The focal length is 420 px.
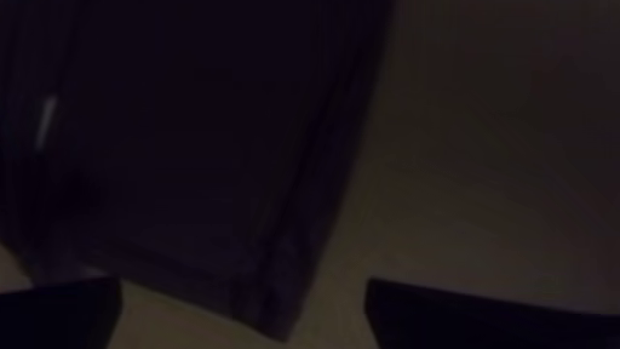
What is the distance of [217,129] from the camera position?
0.210 meters

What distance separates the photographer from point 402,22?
217 mm

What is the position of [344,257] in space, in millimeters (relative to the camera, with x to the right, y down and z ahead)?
(19, 43, 214)

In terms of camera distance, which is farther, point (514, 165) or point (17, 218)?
point (514, 165)

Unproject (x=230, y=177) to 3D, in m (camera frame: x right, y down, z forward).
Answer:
(-0.040, 0.002, 0.211)

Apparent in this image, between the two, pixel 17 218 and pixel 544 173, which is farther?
pixel 544 173

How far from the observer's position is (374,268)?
0.215m

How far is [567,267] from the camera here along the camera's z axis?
218 mm

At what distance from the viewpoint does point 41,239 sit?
19.0 cm

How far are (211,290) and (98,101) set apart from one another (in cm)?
12.0

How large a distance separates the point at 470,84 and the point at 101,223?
0.706 ft

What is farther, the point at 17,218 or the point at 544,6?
the point at 544,6

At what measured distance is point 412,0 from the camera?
0.713 ft

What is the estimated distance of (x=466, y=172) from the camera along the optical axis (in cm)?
21.7

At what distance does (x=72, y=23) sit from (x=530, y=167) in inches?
10.87

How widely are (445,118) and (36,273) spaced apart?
24.1cm

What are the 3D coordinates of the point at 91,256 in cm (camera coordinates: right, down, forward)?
(-11.7, 4.4, 20.0)

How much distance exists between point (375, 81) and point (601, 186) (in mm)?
162

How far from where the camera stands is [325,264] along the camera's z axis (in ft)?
0.702

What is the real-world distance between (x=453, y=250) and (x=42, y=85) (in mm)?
248

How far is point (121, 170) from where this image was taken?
20.4cm
